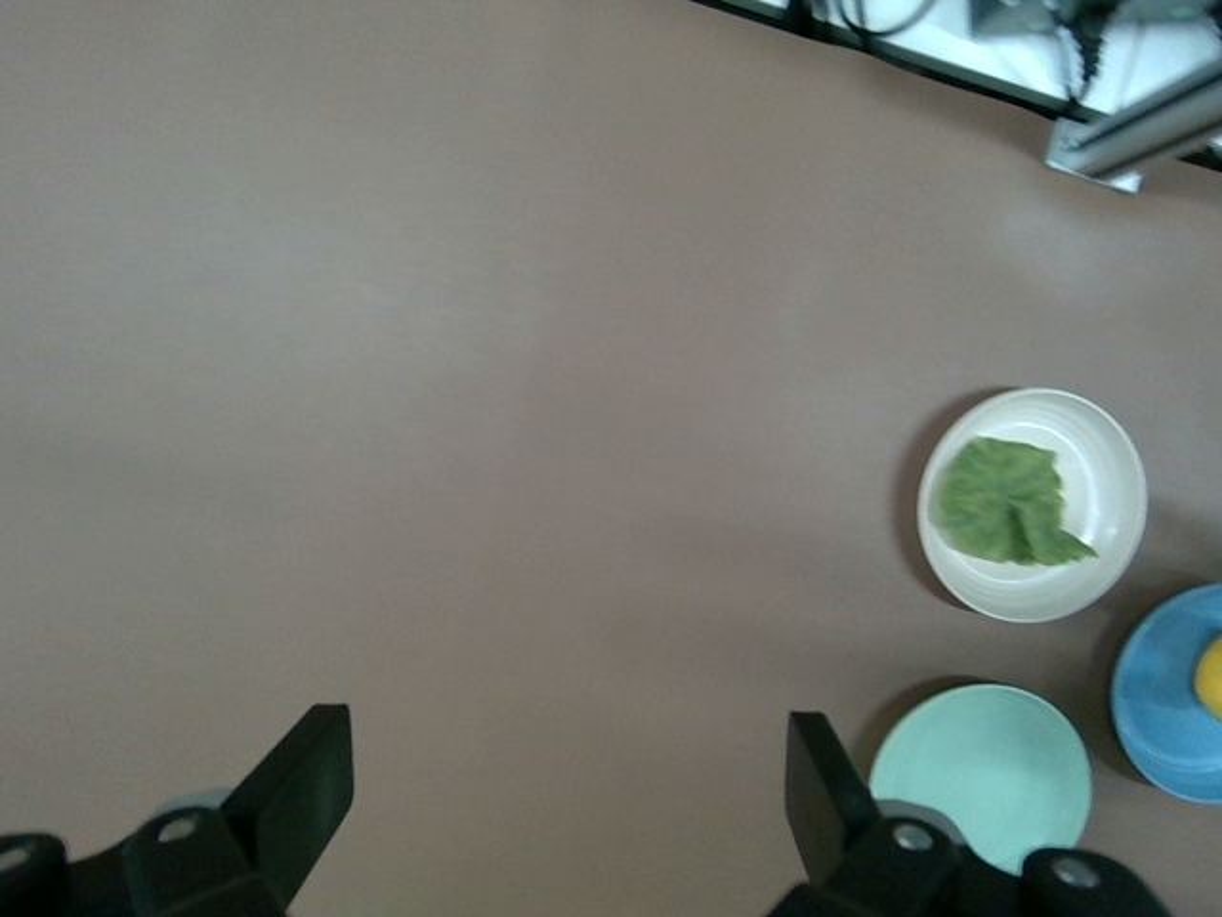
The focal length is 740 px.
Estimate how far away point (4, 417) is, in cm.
58.2
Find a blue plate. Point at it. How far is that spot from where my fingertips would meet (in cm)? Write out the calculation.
Where the fingertips would meet: at (570, 746), depth ≈ 16.4 cm
Blue plate: at (1169, 734), depth ≈ 65.7 cm
Forward = object depth - fingertip depth = 65.7 - 16.4 = 49.3 cm
Right of the fingertips ≈ 50.5 cm
Down from the fingertips ≈ 17.7 cm
Straight-line distance = √(forward² + right² + down²) = √(49.3² + 50.5² + 17.7²) = 72.8 cm
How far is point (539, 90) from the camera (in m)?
0.589
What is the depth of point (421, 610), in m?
0.616
